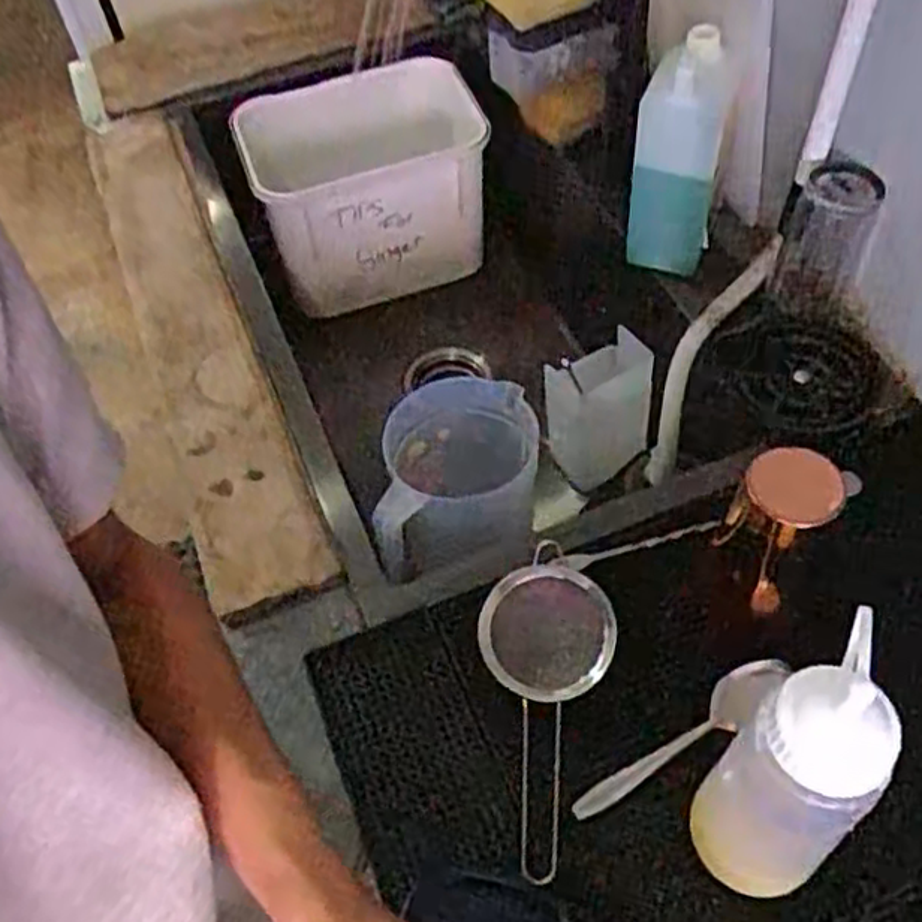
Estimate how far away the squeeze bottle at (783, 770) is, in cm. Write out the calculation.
Edges: (873, 629), (690, 833)
True size ≈ 14.9 cm
Size in pixels = √((873 - 690)² + (833 - 629)²) = 274 px
Focal length ≈ 930 px
Distance = focal length × true size / size in pixels = 930 × 14.9 / 274 = 50.6 cm
